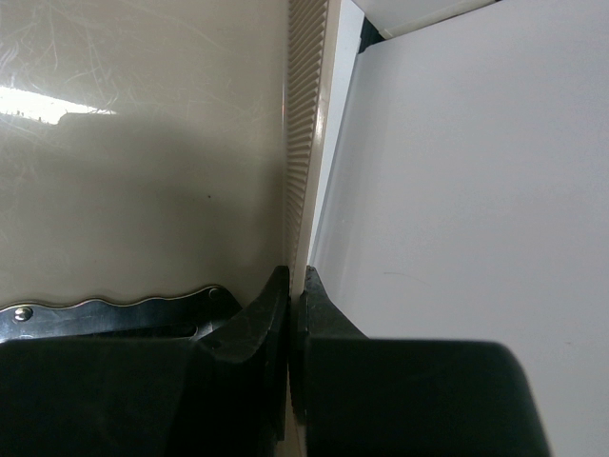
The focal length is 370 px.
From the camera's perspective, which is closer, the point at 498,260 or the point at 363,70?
the point at 498,260

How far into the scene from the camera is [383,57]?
1.917 feet

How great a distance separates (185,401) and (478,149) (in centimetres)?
46.9

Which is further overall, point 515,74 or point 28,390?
point 515,74

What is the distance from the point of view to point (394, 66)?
56.4cm

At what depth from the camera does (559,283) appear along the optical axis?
354mm

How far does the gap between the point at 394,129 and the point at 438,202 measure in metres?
0.138

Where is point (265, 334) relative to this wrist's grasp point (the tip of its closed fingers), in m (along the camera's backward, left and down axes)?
(0.069, 0.004, 0.004)

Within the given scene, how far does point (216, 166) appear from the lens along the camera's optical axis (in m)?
0.189

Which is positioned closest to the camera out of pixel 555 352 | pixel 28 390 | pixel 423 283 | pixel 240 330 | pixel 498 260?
pixel 28 390

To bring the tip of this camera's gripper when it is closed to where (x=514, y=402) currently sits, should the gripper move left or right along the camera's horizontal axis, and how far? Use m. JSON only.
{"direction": "right", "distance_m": 0.023}

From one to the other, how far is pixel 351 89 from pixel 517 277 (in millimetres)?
380

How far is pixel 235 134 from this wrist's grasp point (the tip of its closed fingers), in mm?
85

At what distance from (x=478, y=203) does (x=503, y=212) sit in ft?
0.103

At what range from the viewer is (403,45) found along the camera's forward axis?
21.93 inches

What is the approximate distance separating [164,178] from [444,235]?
0.358 metres

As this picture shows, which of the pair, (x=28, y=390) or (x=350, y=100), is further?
(x=350, y=100)

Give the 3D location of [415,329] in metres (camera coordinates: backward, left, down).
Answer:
(-0.451, -0.124, 0.126)

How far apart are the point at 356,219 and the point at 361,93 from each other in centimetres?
20.7

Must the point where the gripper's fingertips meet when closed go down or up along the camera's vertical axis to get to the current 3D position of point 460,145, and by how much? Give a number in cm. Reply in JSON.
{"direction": "up", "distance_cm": 11.9}

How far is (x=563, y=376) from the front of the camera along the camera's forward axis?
33.7 cm

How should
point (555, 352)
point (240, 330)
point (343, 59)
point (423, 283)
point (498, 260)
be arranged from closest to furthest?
point (240, 330) → point (555, 352) → point (498, 260) → point (423, 283) → point (343, 59)

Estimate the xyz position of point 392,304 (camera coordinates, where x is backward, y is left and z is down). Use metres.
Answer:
(-0.481, -0.102, 0.101)

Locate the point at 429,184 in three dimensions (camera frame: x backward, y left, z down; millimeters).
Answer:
(-479, -150, -53)

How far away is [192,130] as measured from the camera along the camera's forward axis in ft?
0.599

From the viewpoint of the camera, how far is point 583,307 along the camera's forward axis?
33.7 cm

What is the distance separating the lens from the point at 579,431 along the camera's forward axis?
0.322 m
